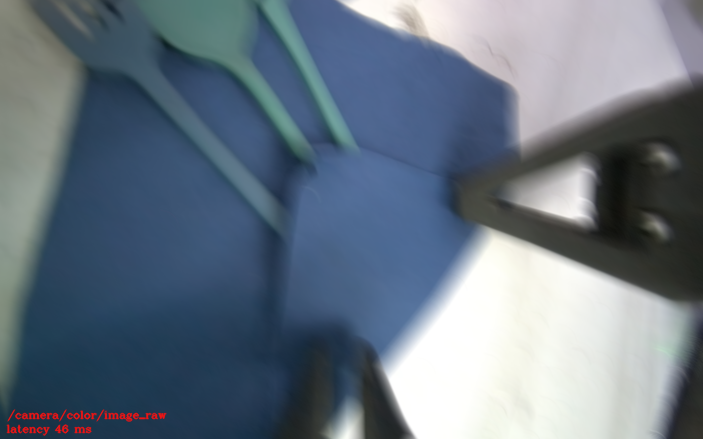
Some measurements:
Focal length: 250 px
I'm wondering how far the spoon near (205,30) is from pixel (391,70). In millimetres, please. 83 mm
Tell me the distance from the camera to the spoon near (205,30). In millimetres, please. 86 mm
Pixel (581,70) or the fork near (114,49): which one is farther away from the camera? pixel (581,70)
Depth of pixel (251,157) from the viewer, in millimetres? 96 mm
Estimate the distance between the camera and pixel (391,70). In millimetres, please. 126 mm
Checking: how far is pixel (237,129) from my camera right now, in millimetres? 94 mm
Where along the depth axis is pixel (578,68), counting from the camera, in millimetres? 198 mm
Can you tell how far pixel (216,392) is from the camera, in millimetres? 84 mm
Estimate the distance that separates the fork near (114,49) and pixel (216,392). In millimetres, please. 106 mm
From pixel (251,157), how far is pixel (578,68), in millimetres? 261 mm
